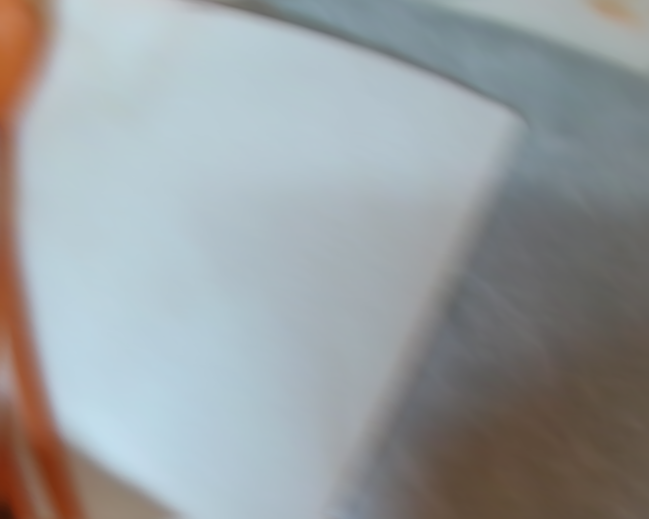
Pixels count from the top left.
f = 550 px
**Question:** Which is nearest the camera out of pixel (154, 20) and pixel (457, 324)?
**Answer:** pixel (457, 324)

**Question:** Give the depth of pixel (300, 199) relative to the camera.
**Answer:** around 99 mm

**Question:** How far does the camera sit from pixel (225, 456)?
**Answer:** around 102 mm

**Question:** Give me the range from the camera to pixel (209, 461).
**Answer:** around 103 mm

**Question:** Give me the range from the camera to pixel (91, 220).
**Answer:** around 115 mm

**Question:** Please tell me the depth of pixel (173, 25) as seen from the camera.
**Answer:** around 111 mm

